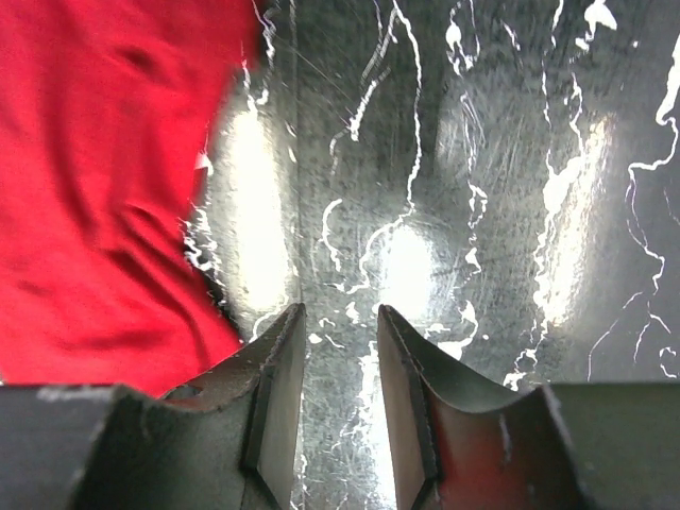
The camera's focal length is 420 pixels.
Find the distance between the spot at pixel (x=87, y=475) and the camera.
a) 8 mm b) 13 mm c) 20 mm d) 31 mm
d
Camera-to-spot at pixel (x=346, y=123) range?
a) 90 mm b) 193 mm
b
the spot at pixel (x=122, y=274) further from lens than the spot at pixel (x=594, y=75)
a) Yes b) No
a
